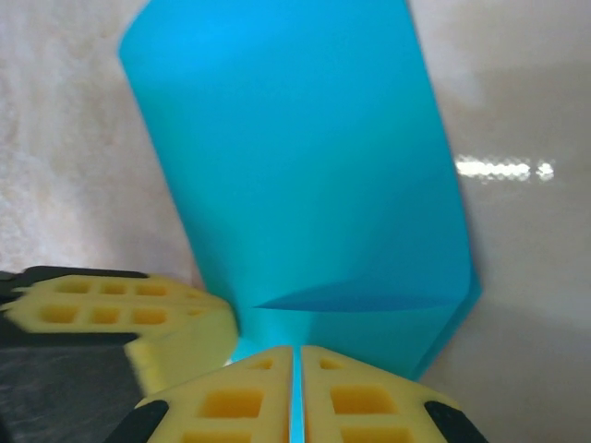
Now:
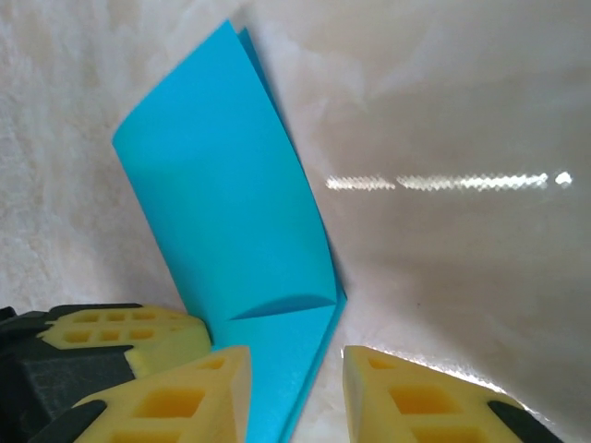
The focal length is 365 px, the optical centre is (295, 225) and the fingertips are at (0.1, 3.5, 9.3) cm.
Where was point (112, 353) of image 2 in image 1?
[105, 344]
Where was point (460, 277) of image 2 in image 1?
out of view
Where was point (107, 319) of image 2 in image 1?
[101, 292]
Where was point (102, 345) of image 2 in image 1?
[93, 330]
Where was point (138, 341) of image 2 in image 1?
[144, 328]
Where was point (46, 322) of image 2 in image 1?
[16, 289]
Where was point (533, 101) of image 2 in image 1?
out of view
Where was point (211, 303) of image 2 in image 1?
[243, 279]
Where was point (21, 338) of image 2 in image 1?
out of view
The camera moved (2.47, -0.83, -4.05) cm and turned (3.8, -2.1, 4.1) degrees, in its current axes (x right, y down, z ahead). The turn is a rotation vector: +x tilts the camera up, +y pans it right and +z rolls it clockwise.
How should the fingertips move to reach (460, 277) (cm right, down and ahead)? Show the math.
Same point in image 1: out of view, so can't triangulate
Estimated depth ~ 9.1 cm
Right of the camera = (x - centre x) * depth / focal length = (460 - 295) * 9.1 / 365 = 4.1 cm
Down from the camera = (y - centre y) * depth / focal length = (277 - 225) * 9.1 / 365 = 1.3 cm
From the fingertips = (right, down, depth) - fingertips = (4.1, 1.3, 9.1) - (0.1, 3.5, 9.3) = (4.0, -2.2, -0.2) cm
Between the fingers? no
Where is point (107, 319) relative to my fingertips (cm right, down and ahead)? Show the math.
Same point in image 1: (101, 292)
Lens distortion: small, but there's too little parallax to triangulate reliably
Estimated depth ~ 16.1 cm
Right of the camera = (x - centre x) * depth / focal length = (107 - 295) * 16.1 / 365 = -8.3 cm
Down from the camera = (y - centre y) * depth / focal length = (319 - 225) * 16.1 / 365 = 4.1 cm
From the fingertips = (right, down, depth) - fingertips = (-8.3, 4.1, 16.1) - (0.1, 3.5, 9.3) = (-8.4, 0.6, 6.8) cm
Between the fingers? no
